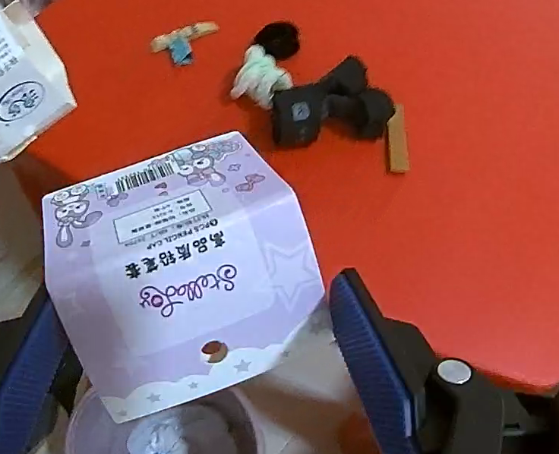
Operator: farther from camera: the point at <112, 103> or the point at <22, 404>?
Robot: the point at <112, 103>
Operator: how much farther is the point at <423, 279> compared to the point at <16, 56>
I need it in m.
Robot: 0.119 m
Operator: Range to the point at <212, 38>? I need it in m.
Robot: 0.365 m
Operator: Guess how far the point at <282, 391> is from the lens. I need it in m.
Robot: 0.679 m
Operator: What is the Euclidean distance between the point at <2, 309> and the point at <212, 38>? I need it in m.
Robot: 0.625 m
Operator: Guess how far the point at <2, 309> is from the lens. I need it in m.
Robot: 0.706 m
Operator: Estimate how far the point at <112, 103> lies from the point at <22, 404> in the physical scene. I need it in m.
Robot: 0.290 m
